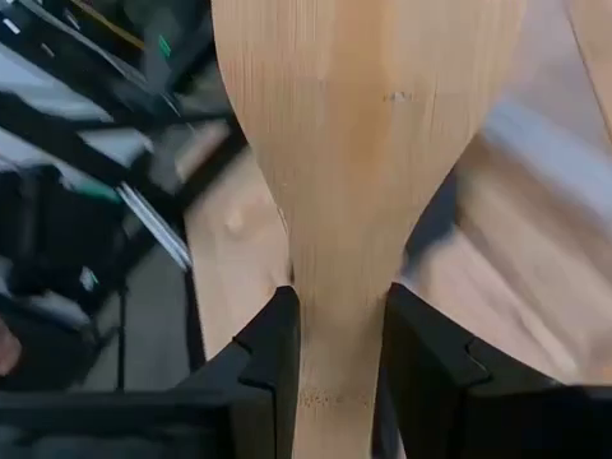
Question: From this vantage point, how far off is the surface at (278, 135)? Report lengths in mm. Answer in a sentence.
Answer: The range from the camera to the surface at (278, 135) is 91 millimetres.

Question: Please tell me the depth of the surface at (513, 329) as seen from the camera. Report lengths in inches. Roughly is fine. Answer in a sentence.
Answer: Along the camera's viewing axis, the surface at (513, 329) is 11 inches out.

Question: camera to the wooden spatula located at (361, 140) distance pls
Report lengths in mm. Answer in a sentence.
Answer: From the viewpoint of this photo, the wooden spatula located at (361, 140) is 91 millimetres away.

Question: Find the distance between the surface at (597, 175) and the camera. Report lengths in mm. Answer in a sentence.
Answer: In camera coordinates, the surface at (597, 175) has a depth of 301 millimetres.

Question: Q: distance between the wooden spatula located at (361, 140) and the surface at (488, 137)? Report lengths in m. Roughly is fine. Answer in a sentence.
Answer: The actual distance between the wooden spatula located at (361, 140) and the surface at (488, 137) is close to 0.33 metres.

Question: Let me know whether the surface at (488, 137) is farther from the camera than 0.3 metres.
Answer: yep

